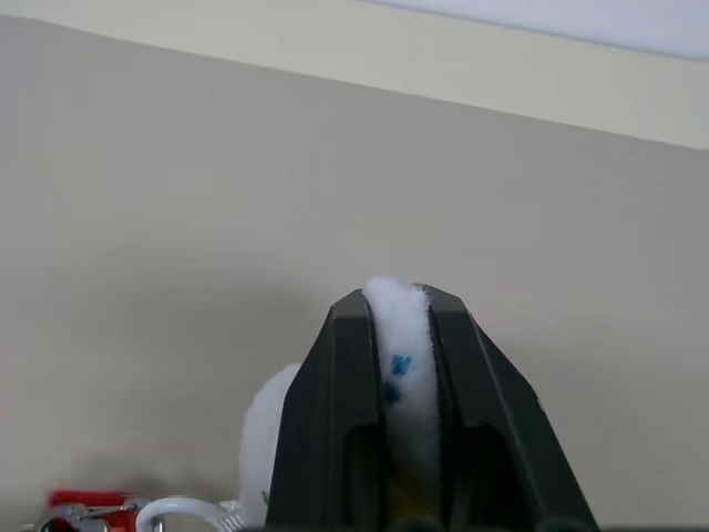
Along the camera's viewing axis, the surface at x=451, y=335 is seven centimetres out.
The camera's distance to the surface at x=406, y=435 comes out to seven centimetres.
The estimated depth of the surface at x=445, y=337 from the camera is seven centimetres.
